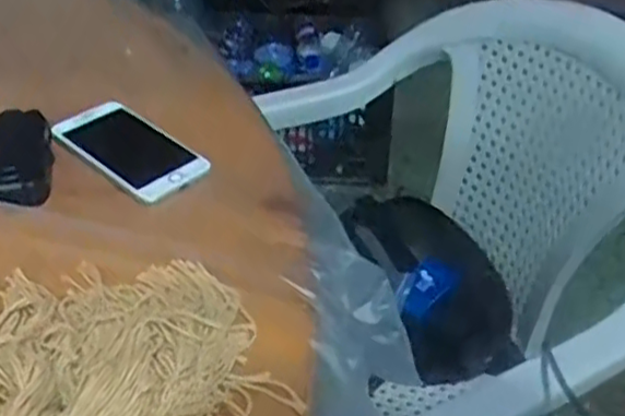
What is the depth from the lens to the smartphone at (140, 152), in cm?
58.5
